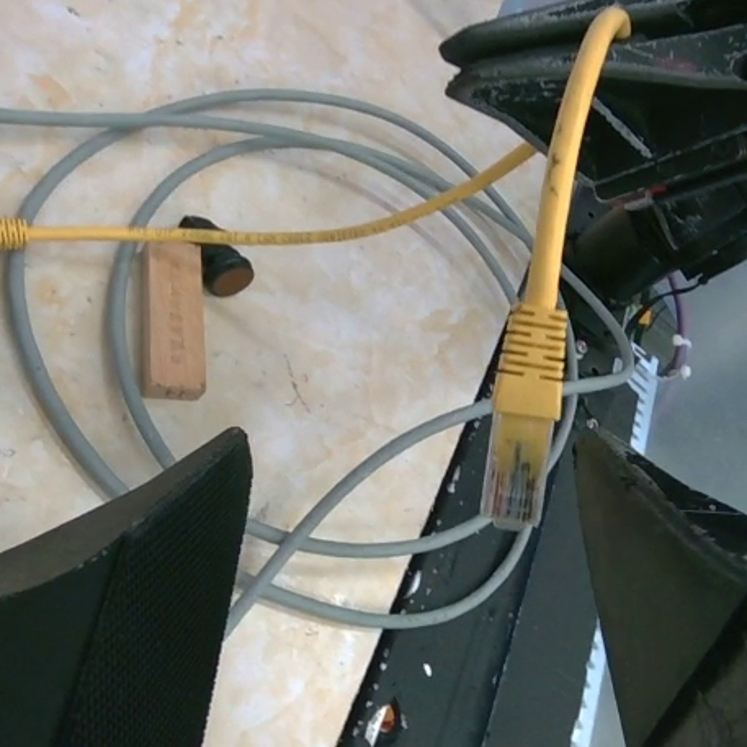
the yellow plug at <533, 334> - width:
1.1 centimeters
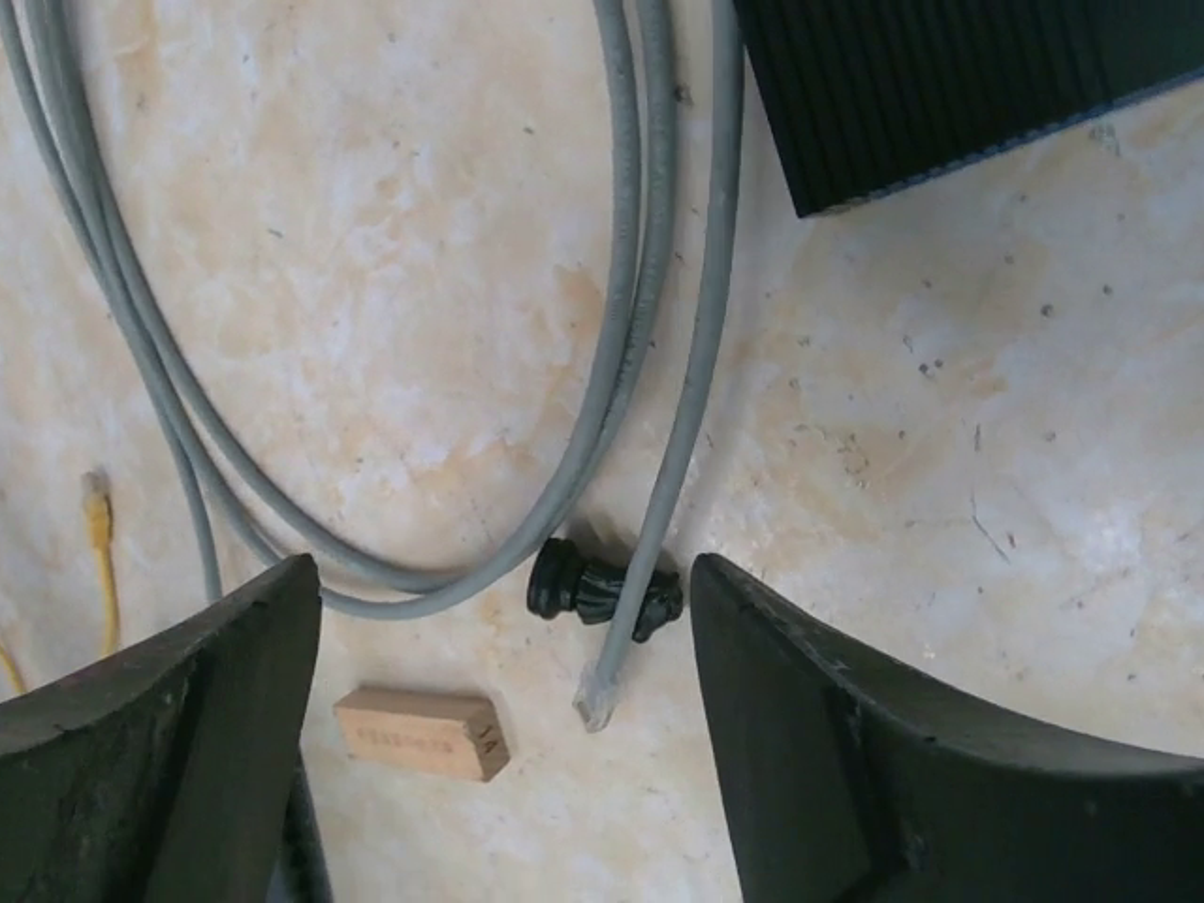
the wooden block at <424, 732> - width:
2.9 centimeters
